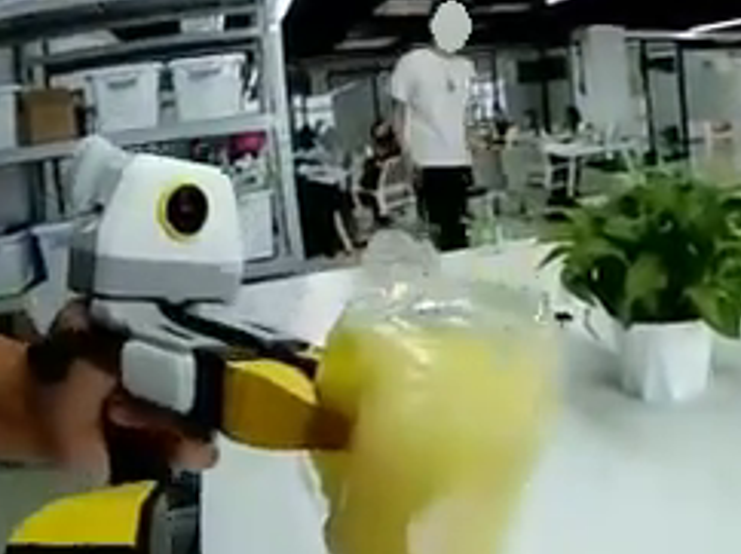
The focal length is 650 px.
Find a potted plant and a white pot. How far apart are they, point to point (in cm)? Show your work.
Potted plant: pixel (681, 255), depth ≈ 82.4 cm
White pot: pixel (665, 359), depth ≈ 86.3 cm
Gap across the image ≈ 15.0 cm
Depth gap = 86.3 - 82.4 = 3.9 cm
Straight-line distance = sqrt(gap across the image^2 + depth gap^2) = sqrt(15.0^2 + 3.9^2) = 15.5 cm
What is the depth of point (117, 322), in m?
0.22
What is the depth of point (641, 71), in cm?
612.2
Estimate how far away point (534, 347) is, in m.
0.17
